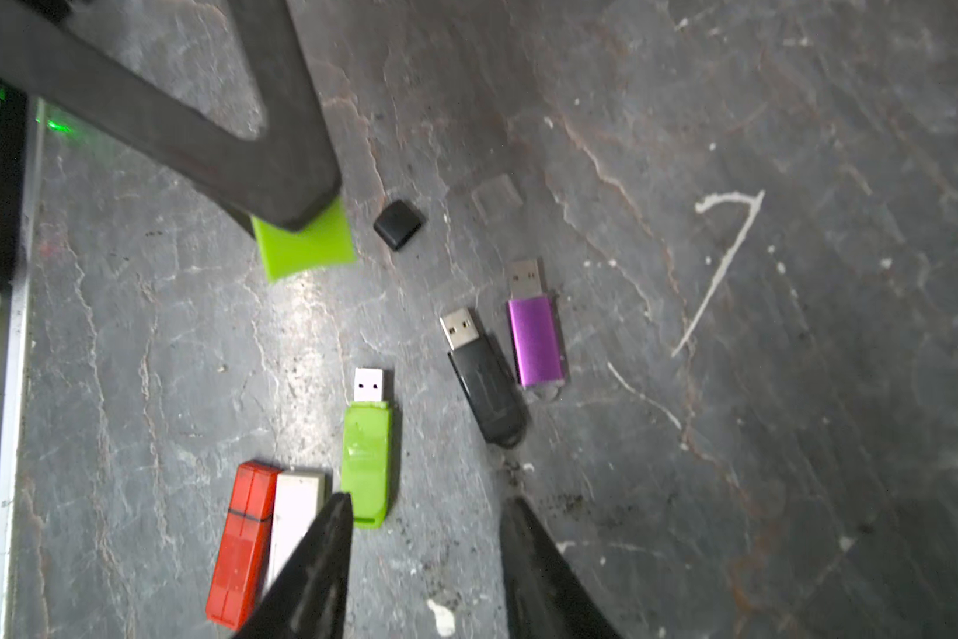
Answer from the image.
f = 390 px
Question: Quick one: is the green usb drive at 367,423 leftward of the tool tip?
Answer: Yep.

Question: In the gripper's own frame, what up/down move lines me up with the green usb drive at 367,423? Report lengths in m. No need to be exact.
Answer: down by 0.03

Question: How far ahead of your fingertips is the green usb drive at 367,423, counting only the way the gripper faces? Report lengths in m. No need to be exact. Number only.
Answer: 0.05

